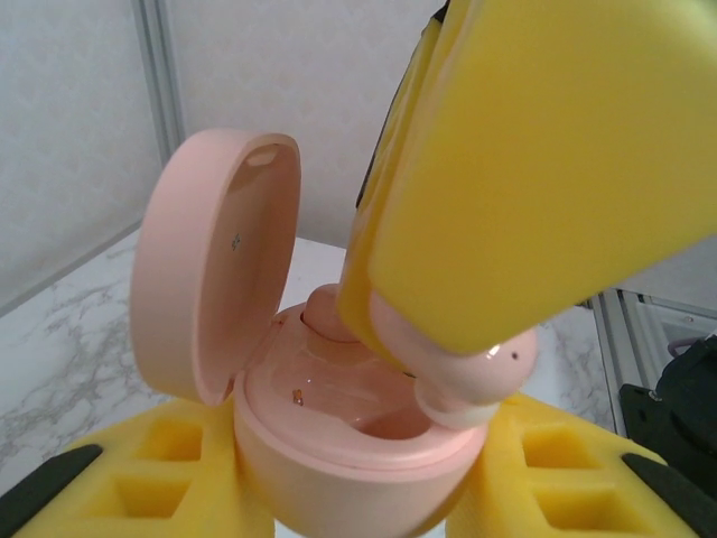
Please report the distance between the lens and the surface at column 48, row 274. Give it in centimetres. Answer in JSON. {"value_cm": 60.7}
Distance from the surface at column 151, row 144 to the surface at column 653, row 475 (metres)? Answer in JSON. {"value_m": 0.825}
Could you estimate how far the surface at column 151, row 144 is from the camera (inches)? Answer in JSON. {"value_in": 29.3}
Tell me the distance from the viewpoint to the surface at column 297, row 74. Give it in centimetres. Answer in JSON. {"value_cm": 65.2}
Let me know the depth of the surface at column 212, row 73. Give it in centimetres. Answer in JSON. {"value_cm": 69.2}
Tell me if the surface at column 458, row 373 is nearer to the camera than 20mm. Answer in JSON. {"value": false}
